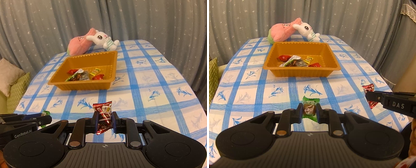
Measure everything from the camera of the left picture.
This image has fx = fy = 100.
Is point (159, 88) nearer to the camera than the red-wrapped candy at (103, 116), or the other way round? the red-wrapped candy at (103, 116)
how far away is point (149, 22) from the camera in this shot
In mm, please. 698 millimeters
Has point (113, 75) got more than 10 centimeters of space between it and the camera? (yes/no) yes
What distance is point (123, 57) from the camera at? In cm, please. 54.7 centimeters
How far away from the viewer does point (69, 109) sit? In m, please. 0.334 meters
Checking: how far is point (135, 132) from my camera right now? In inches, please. 2.7 inches
